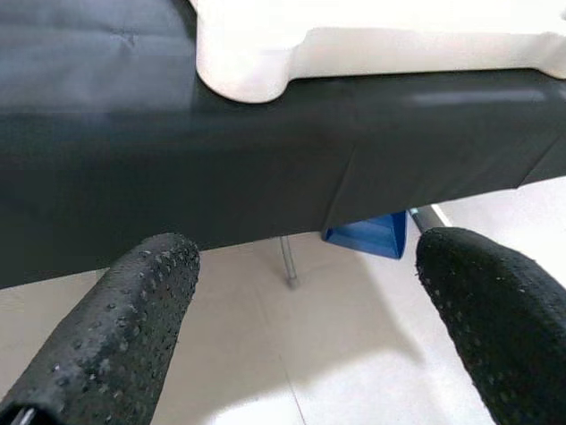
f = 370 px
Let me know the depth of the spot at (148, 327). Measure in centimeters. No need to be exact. 7cm
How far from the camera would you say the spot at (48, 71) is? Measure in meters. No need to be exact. 0.20m
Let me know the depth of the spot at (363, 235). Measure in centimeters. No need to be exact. 103cm
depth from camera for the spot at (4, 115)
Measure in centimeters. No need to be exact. 18cm
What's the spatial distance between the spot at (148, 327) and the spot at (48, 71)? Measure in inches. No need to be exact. 8in
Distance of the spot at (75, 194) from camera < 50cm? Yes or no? yes
